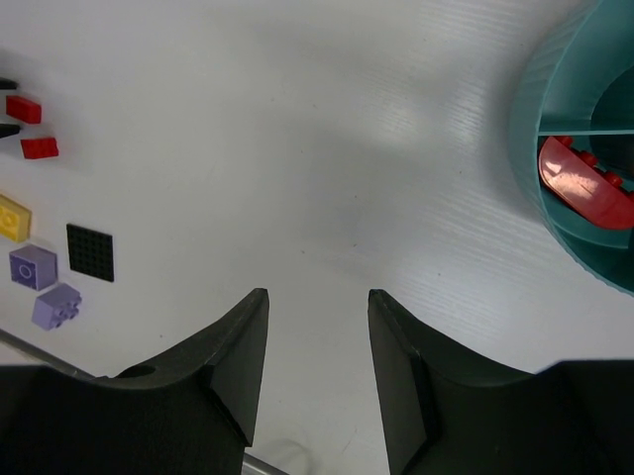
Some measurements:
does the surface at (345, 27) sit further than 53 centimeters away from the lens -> no
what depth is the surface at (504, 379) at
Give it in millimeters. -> 64 millimeters
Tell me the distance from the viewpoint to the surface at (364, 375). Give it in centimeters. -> 32.8 centimeters
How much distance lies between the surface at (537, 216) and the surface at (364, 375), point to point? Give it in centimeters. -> 18.3 centimeters
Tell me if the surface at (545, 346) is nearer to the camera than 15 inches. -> yes
